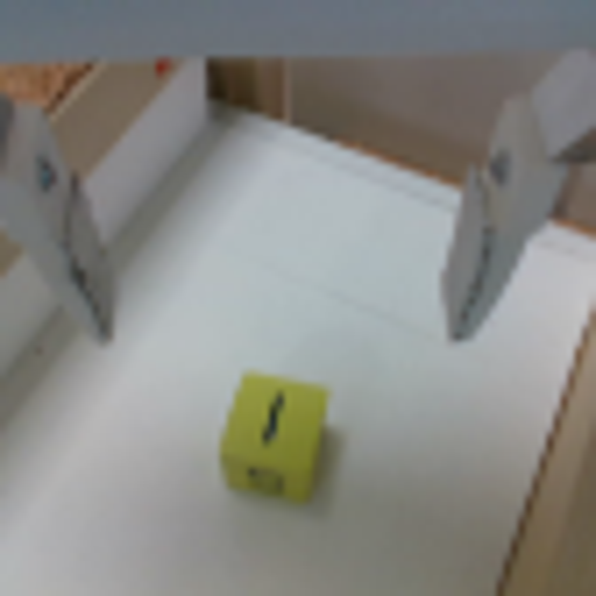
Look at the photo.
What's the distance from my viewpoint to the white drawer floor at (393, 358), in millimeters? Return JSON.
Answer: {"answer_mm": 322}
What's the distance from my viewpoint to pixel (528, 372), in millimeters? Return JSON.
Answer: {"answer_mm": 319}
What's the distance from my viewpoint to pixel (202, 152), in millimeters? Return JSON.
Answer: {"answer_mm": 381}
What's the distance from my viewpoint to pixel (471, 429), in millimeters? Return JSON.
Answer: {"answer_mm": 305}
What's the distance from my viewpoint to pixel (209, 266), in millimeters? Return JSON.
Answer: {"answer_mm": 347}
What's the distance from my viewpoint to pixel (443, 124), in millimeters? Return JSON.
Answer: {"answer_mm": 428}
